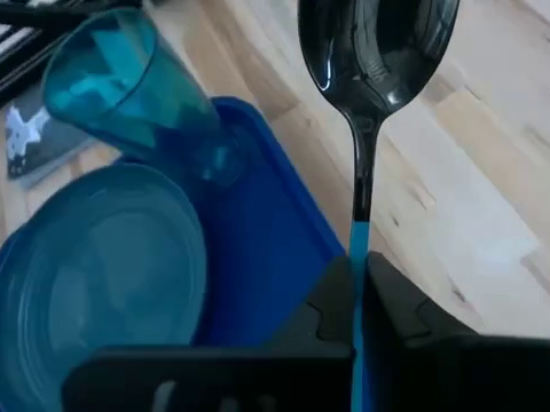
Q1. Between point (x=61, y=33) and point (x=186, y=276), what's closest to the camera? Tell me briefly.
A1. Between point (x=186, y=276) and point (x=61, y=33), the nearer to the camera turns out to be point (x=186, y=276).

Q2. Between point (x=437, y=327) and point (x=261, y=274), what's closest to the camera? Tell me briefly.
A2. Between point (x=261, y=274) and point (x=437, y=327), the nearer to the camera turns out to be point (x=437, y=327).

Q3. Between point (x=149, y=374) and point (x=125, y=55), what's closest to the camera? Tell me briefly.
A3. Between point (x=125, y=55) and point (x=149, y=374), the nearer to the camera turns out to be point (x=149, y=374).

